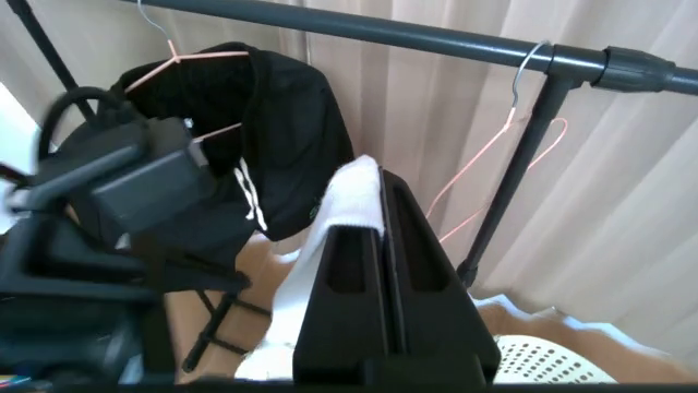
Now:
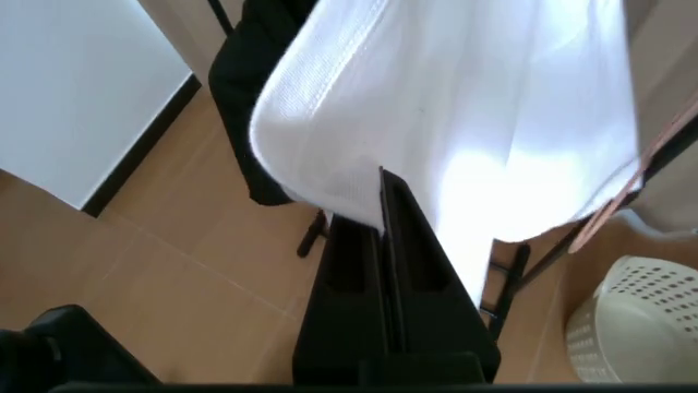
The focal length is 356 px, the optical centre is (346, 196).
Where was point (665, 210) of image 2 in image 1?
[528, 290]
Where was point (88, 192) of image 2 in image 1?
out of view
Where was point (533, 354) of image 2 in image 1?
out of view
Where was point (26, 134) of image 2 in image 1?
out of view
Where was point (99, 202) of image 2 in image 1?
out of view
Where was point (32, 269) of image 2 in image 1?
out of view
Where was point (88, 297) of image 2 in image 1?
out of view
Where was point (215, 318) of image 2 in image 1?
out of view
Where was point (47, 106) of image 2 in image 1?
out of view
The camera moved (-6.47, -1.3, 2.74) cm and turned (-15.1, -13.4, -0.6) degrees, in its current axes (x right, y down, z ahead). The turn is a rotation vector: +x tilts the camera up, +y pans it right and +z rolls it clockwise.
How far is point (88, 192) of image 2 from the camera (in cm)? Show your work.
Match in image 1: out of view, so can't triangulate
Depth ≈ 160.8 cm
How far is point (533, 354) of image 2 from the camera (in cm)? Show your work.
Match in image 1: out of view, so can't triangulate
Depth ≈ 115.0 cm
